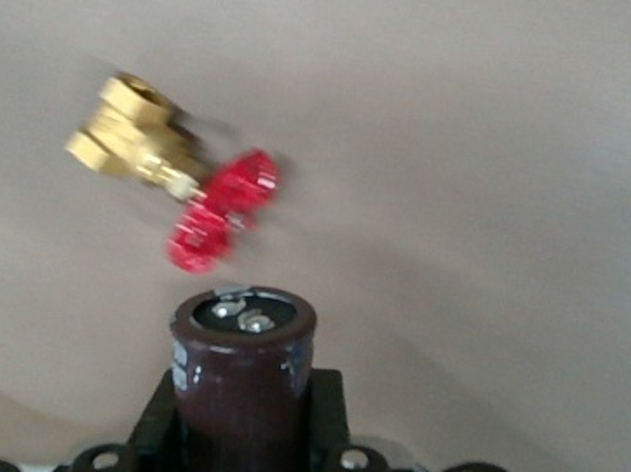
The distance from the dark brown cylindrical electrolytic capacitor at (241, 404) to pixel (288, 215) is 5.9 inches.
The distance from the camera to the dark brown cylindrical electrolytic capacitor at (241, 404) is 5.1 inches.
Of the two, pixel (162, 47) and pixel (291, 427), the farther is pixel (162, 47).
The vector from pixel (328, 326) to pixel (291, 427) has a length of 6.0 inches.
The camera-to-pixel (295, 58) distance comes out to 10.0 inches.
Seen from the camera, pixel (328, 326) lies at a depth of 11.3 inches.
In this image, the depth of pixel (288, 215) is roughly 10.8 inches.
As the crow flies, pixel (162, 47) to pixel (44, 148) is 2.6 inches.
